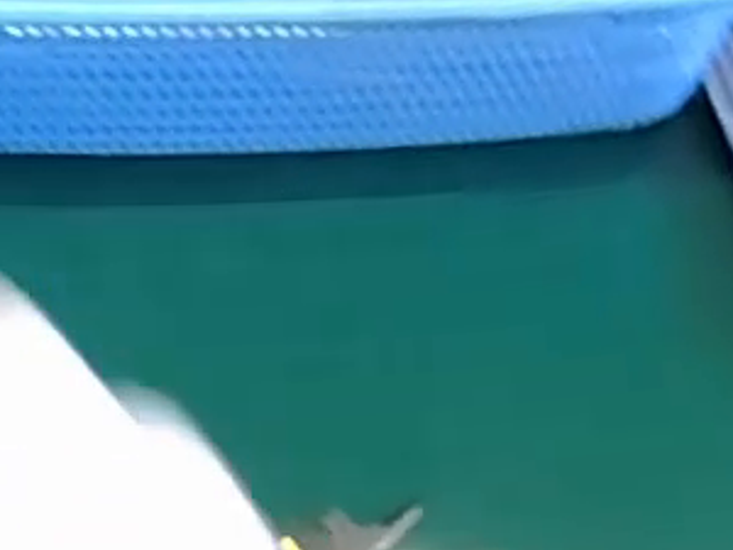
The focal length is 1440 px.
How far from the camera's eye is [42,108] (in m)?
0.395

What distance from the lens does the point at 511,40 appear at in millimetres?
425

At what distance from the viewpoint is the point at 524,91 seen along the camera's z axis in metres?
0.438

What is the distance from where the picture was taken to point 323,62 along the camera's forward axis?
423mm

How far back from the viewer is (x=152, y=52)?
40.4 centimetres

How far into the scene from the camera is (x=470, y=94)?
0.437m

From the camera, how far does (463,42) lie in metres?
0.425

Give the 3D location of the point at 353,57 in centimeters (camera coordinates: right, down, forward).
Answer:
(-0.4, -6.4, 42.4)

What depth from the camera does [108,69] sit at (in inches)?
15.79

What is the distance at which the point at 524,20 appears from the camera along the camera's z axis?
42.0cm
